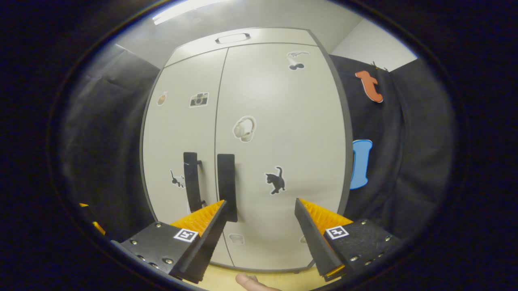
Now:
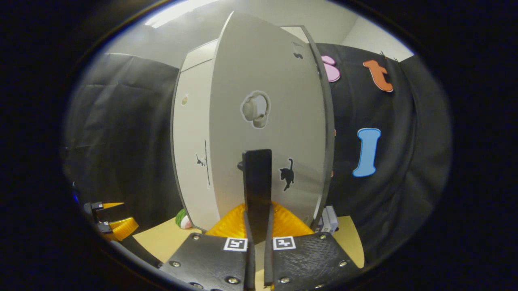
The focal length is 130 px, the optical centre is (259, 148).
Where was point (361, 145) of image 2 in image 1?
[354, 157]
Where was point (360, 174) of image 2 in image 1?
[355, 186]
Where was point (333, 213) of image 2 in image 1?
hidden
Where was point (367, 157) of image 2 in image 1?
[360, 168]
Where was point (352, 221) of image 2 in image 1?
hidden
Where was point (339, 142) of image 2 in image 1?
hidden
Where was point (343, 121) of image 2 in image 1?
hidden
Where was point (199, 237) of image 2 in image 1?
on the gripper
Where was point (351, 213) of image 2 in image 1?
hidden
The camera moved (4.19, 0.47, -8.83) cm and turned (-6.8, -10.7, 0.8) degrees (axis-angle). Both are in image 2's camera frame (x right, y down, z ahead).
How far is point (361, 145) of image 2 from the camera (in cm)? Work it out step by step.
In image 1: (354, 157)
Lens distortion: too large to triangulate
Depth by eye ≈ 52.9 cm
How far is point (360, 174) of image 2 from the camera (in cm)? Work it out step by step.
In image 1: (355, 186)
Lens distortion: too large to triangulate
Depth by eye ≈ 55.4 cm
